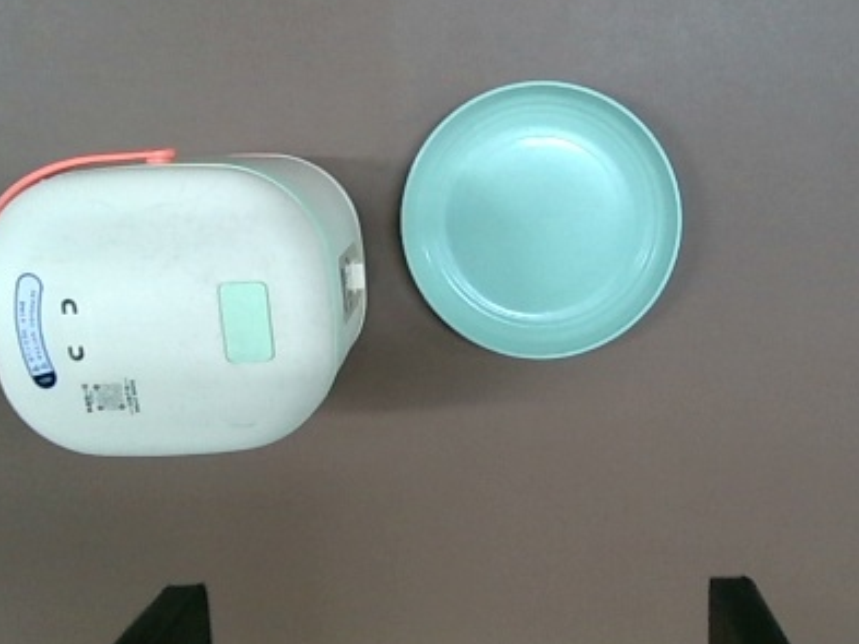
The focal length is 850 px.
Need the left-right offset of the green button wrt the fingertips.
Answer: Left by 138 millimetres
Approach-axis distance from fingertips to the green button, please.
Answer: 292 millimetres
